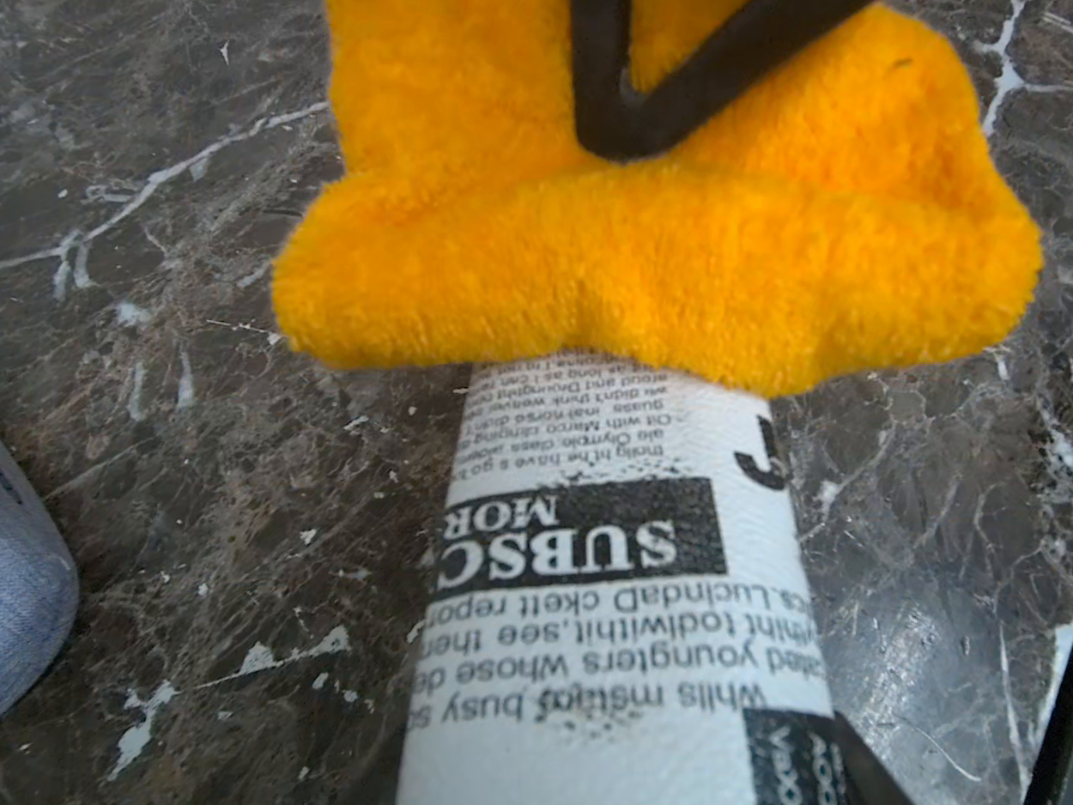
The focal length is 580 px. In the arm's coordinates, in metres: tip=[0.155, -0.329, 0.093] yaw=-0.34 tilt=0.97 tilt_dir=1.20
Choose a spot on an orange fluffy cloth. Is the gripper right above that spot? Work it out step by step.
Orange fluffy cloth: at (649, 259)
Going straight down, the gripper lands at: (621, 743)
Error right in the image ≈ 0.004 m
Error up in the image ≈ 0.066 m
Image right, in the arm's axes = (cos(yaw), sin(yaw)) = (cos(-0.34), sin(-0.34)) = (0.943, -0.333)
Image up, in the arm's axes = (-sin(yaw), cos(yaw)) = (0.333, 0.943)
Move = error right × image right + error up × image up = 0.004 × (0.943, -0.333) + 0.066 × (0.333, 0.943) = (0.026, 0.061) m
Goal = tip + move = (0.155, -0.329) + (0.026, 0.061) = (0.181, -0.268) m
Distance to move = √(0.026² + 0.061²) = 0.066 m
Lined up (within 0.02 m)? 0.066 ≥ 0.02, so no
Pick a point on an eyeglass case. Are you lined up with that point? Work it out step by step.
Eyeglass case: at (605, 616)
Going straight down, the gripper lands at: (621, 743)
Error right in the image ≈ -0.003 m
Error up in the image ≈ 0.014 m
Image right, in the arm's axes = (cos(yaw), sin(yaw)) = (cos(-0.34), sin(-0.34)) = (0.943, -0.333)
Image up, in the arm's axes = (-sin(yaw), cos(yaw)) = (0.333, 0.943)
Move = error right × image right + error up × image up = -0.003 × (0.943, -0.333) + 0.014 × (0.333, 0.943) = (0.002, 0.014) m
Goal = tip + move = (0.155, -0.329) + (0.002, 0.014) = (0.157, -0.315) m
Distance to move = √(0.002² + 0.014²) = 0.014 m
Lined up (within 0.02 m)? 0.014 < 0.02, so yes
